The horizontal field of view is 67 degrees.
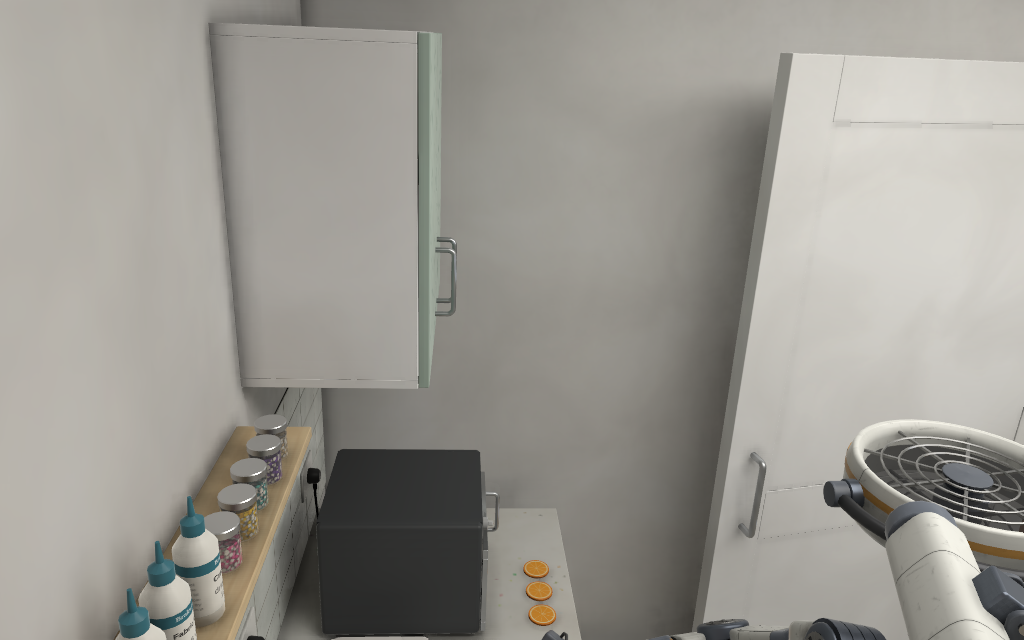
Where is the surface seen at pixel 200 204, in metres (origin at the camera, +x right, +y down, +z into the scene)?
(-0.428, -0.159, 1.055)

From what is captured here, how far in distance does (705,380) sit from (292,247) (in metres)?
1.24

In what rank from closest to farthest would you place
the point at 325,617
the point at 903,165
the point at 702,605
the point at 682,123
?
1. the point at 325,617
2. the point at 903,165
3. the point at 682,123
4. the point at 702,605

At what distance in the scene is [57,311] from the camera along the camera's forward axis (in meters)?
0.69

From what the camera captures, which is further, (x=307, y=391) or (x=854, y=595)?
(x=854, y=595)

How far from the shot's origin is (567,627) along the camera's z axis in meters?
1.61

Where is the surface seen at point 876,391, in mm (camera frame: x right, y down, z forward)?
(884, 173, 1865)

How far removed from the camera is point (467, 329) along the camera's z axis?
6.426 ft

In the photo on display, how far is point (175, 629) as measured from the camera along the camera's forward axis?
2.419ft

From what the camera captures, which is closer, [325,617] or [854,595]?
[325,617]

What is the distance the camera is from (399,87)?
3.658 feet

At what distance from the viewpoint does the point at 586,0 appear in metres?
1.70

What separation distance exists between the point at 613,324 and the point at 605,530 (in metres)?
0.63

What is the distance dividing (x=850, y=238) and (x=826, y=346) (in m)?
0.26

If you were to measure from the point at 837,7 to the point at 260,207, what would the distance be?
1365 mm

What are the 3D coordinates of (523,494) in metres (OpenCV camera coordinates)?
(0.032, 0.486, 2.140)

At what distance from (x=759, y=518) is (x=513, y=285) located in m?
0.84

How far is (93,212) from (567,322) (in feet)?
4.40

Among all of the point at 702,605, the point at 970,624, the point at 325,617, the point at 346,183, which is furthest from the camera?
the point at 702,605

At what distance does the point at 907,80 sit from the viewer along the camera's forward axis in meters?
1.58

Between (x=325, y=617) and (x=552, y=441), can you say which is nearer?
(x=325, y=617)

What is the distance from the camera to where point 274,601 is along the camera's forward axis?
1.52m

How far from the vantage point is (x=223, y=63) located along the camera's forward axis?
1.09 metres
